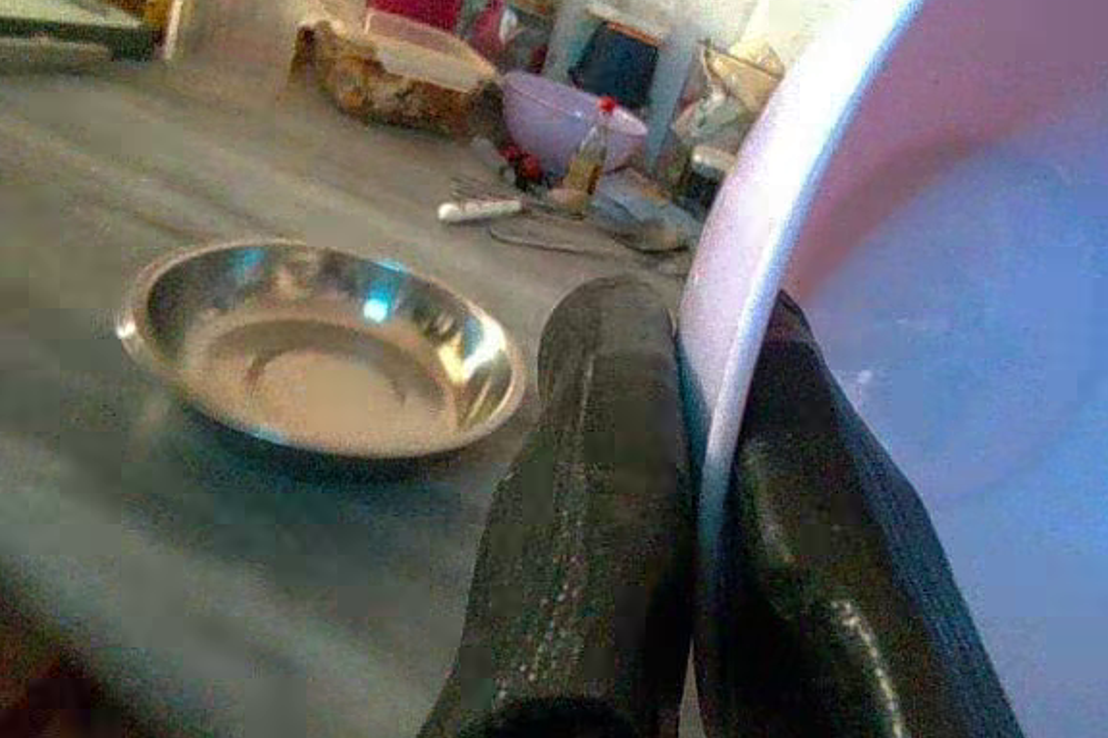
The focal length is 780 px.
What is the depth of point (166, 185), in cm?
42.1
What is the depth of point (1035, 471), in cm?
14.2
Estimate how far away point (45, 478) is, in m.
0.23
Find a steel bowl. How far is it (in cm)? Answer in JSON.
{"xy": [316, 345], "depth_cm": 32.6}
